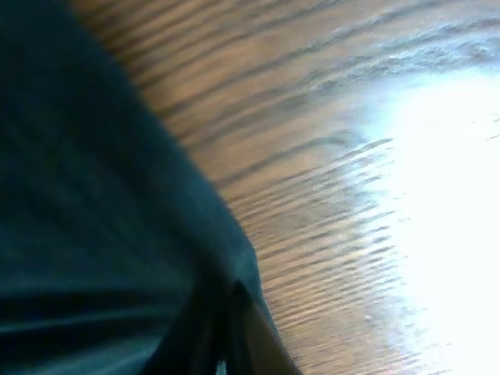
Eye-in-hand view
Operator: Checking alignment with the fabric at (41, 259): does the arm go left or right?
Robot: Left, as far as I can tell.
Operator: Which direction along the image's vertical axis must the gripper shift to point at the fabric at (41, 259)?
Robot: I'd say up.
